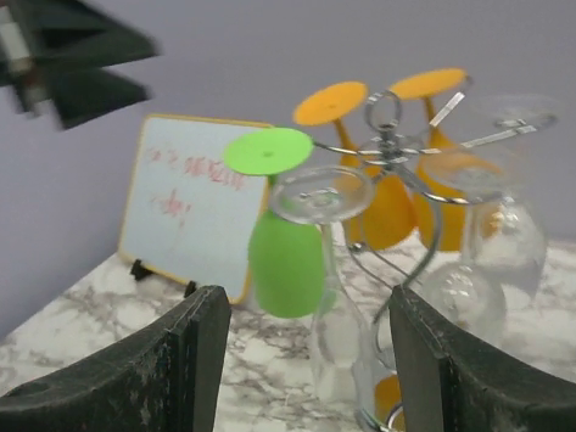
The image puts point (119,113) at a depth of 1.033 m.
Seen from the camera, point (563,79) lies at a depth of 0.613 m.
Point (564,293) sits 0.635 m from the camera.
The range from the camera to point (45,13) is 0.324 m.
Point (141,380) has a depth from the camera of 0.082 m.
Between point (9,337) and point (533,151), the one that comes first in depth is point (533,151).
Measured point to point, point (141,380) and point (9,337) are 0.885 m apart.
